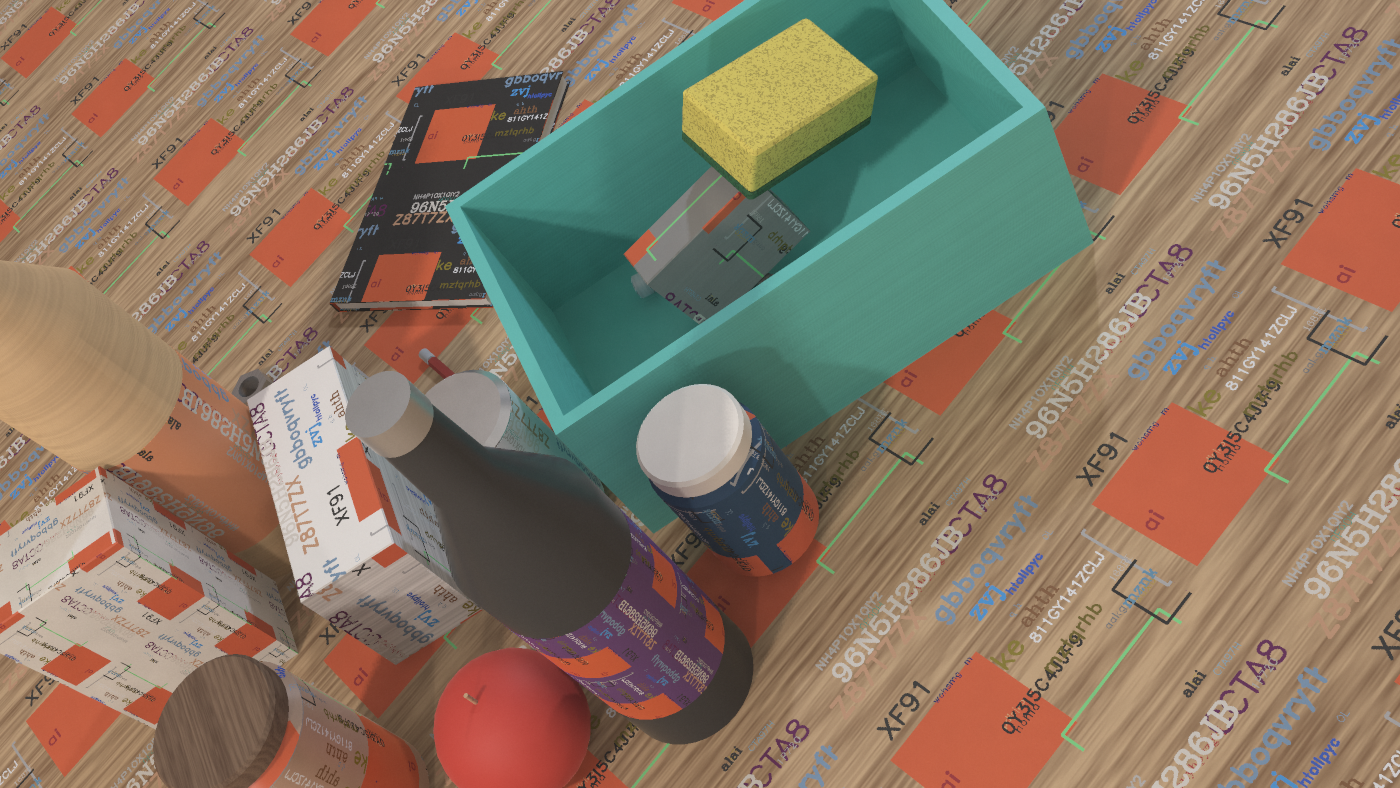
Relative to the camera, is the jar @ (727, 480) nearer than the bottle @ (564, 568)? No
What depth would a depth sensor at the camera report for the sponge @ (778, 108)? Around 84.9 centimeters
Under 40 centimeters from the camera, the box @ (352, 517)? No
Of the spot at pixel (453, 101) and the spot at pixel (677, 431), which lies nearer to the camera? The spot at pixel (677, 431)
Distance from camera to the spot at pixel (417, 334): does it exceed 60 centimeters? Yes
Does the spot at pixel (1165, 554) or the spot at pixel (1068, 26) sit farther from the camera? The spot at pixel (1068, 26)
